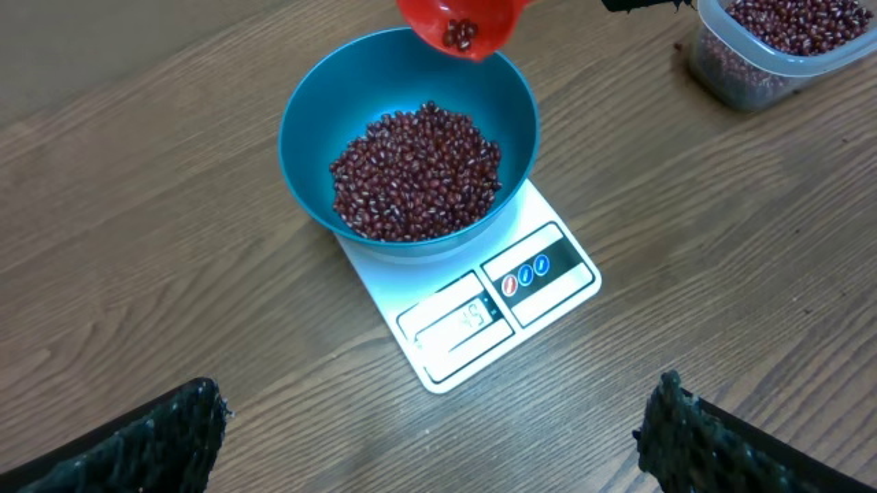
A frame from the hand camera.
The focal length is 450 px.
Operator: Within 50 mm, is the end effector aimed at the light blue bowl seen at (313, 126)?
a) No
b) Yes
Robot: a
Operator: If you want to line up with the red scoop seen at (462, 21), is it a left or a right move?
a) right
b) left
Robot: a
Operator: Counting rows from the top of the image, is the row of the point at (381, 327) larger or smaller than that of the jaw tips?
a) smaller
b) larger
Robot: a
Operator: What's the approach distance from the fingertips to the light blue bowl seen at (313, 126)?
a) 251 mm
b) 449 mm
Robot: a
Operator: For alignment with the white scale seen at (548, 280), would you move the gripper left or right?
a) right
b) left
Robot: a
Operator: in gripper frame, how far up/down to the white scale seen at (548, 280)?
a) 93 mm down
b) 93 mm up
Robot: a
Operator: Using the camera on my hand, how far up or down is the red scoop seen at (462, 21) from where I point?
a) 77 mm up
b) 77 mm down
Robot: a
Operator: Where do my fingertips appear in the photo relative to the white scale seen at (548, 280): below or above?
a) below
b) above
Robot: a
